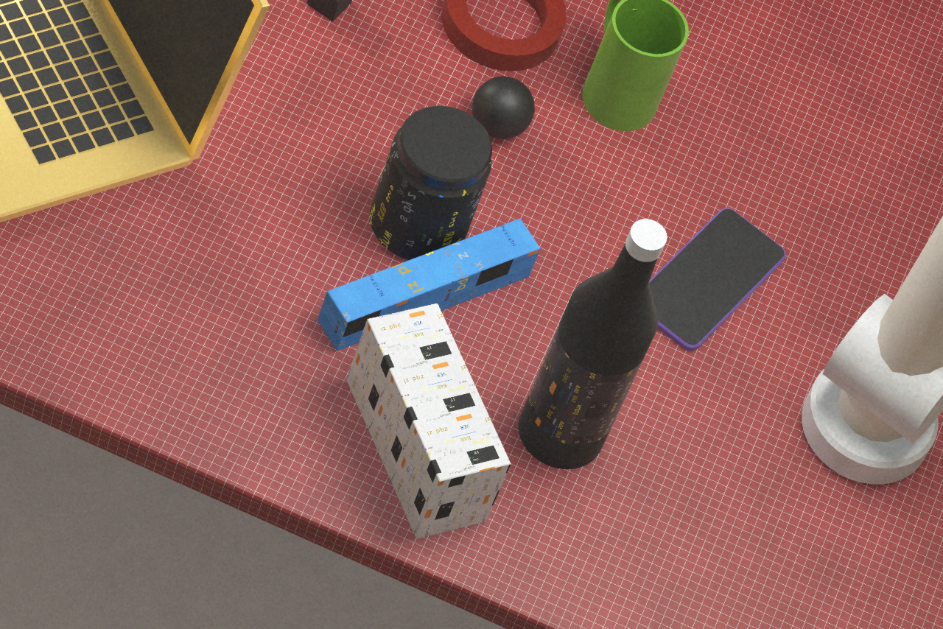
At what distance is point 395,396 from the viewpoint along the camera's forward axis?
320.0 centimetres

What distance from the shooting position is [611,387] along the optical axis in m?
3.19

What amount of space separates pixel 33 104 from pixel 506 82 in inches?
16.62

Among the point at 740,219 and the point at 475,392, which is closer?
the point at 475,392

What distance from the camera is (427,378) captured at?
126.06 inches

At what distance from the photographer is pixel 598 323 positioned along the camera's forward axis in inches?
123.49

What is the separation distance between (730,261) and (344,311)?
15.04 inches

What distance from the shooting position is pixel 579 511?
3277 mm

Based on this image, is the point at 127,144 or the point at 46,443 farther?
the point at 46,443

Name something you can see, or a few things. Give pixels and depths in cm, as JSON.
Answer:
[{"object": "box", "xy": [431, 280], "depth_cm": 331.9}, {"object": "phone", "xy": [712, 278], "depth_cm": 343.5}]

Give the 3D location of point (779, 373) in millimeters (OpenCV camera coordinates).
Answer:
(272, 52, 3403)

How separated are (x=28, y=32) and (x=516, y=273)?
484mm

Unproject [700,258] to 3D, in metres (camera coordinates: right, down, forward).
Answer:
(0.205, -0.050, 3.444)

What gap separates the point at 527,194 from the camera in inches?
135.93

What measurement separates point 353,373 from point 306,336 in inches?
2.52

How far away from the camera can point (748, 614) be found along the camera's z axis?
325.6 centimetres

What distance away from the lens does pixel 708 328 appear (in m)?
3.40

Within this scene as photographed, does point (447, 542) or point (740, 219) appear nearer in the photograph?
point (447, 542)
